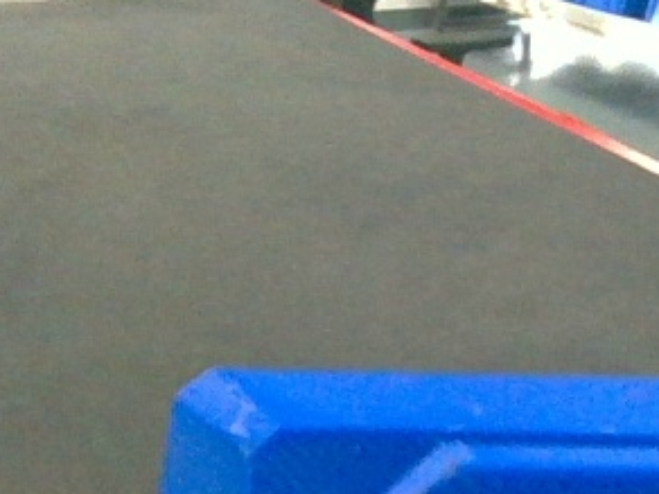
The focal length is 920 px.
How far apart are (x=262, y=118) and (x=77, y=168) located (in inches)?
8.10

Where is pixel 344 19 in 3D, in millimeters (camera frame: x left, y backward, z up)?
(-22, -1334, 321)

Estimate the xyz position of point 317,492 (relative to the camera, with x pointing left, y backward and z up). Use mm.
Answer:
(1, -71, -19)

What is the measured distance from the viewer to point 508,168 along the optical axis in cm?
82.4

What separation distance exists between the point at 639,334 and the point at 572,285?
0.07 meters

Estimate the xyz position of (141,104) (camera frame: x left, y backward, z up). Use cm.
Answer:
(18.8, -95.3, 14.1)

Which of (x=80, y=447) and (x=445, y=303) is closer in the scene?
(x=80, y=447)

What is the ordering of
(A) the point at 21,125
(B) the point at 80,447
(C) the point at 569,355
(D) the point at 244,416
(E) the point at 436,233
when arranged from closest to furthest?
(D) the point at 244,416, (B) the point at 80,447, (C) the point at 569,355, (E) the point at 436,233, (A) the point at 21,125

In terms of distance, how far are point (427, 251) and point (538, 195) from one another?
160 mm

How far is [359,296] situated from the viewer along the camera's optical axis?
591 mm

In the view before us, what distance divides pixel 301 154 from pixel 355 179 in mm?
76

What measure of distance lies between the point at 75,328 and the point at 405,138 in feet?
1.41

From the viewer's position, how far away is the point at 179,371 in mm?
508

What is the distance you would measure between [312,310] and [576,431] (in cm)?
50.6

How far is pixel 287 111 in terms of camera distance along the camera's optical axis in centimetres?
94.7

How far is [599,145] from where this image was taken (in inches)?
34.47

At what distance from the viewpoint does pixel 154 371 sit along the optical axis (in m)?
0.51

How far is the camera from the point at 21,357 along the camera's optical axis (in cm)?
51.9

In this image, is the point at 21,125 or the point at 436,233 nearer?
the point at 436,233

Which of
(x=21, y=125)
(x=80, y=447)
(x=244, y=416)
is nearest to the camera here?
(x=244, y=416)

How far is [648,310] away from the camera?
1.922 ft

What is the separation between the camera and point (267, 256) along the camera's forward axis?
0.65 meters

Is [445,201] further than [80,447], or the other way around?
[445,201]
